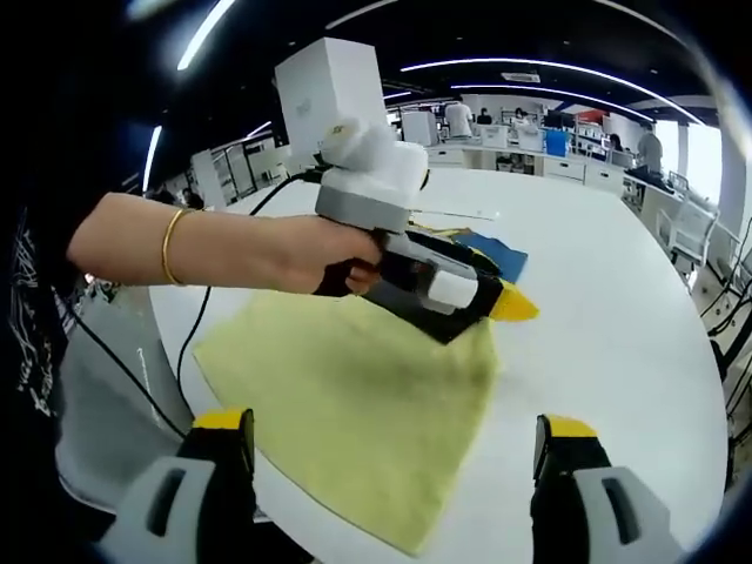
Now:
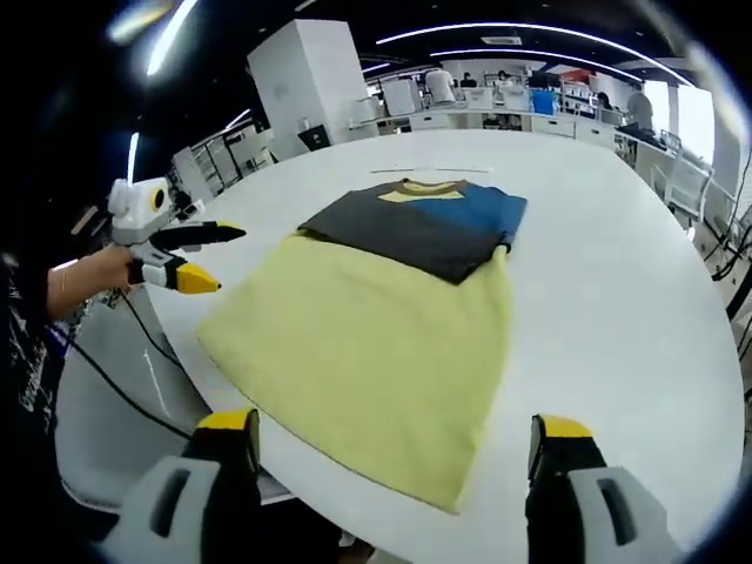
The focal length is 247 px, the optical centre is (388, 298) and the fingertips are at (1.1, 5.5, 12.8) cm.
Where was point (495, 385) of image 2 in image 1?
[468, 444]
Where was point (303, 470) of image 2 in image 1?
[279, 498]
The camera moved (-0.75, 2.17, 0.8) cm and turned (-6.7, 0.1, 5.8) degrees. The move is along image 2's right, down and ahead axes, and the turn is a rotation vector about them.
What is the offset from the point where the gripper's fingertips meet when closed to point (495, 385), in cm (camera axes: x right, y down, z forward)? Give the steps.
Same point in image 1: (468, 444)
Lens distortion: too large to triangulate
Estimated depth ~ 15.3 cm
Right of the camera ~ 7.4 cm
Down from the camera ~ 6.1 cm
From the fingertips = (right, down, depth) - fingertips = (7.4, 6.1, 15.3) - (1.1, 5.5, 12.8) = (6.3, 0.6, 2.5) cm
Is that point where the fingertips would close? no
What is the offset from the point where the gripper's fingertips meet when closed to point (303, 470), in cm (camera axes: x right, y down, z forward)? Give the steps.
Same point in image 1: (279, 498)
Lens distortion: too large to triangulate
Estimated depth ~ 13.7 cm
Right of the camera ~ -6.1 cm
Down from the camera ~ 12.2 cm
From the fingertips = (right, down, depth) - fingertips = (-6.1, 12.2, 13.7) - (1.1, 5.5, 12.8) = (-7.2, 6.7, 0.9) cm
Is that point where the fingertips would close? no
